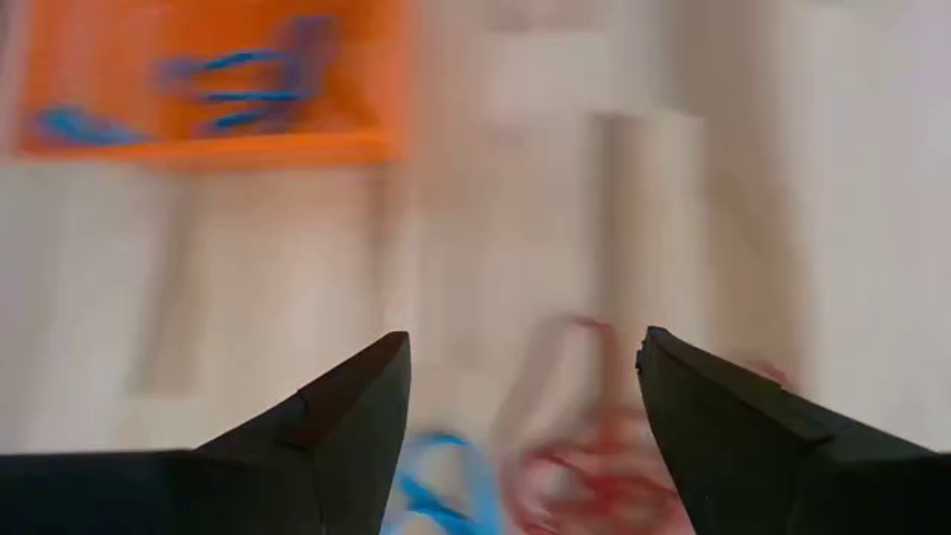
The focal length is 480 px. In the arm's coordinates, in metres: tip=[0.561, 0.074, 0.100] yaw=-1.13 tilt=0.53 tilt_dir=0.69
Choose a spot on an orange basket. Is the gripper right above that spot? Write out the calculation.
Orange basket: at (104, 43)
Spot straight below the gripper: (543, 347)
Error right in the image ~ -0.194 m
Error up in the image ~ 0.136 m
Image right, in the arm's axes = (cos(yaw), sin(yaw)) = (cos(-1.13), sin(-1.13)) = (0.427, -0.904)
Image up, in the arm's axes = (-sin(yaw), cos(yaw)) = (0.904, 0.427)
Move = error right * image right + error up * image up = -0.194 * (0.427, -0.904) + 0.136 * (0.904, 0.427) = (0.040, 0.233) m
Target = tip + move = (0.561, 0.074) + (0.040, 0.233) = (0.601, 0.307) m
Length of the move = sqrt(0.040**2 + 0.233**2) = 0.236 m
Lined up (within 0.02 m)? 0.236 >= 0.02, so no
